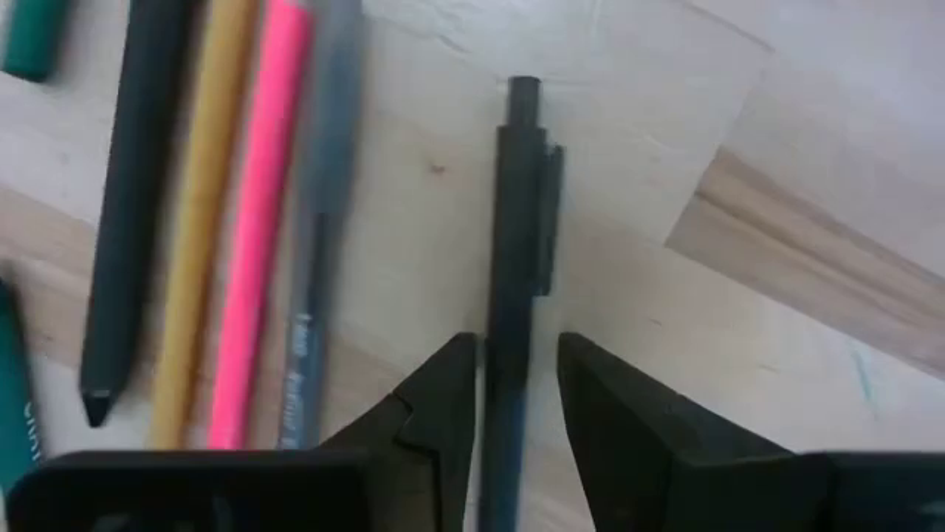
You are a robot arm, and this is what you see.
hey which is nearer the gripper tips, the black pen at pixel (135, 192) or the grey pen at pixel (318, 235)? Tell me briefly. closer: the grey pen
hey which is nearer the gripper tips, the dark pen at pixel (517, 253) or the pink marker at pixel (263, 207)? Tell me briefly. closer: the dark pen
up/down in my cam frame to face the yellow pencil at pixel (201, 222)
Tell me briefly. Up from the camera's view.
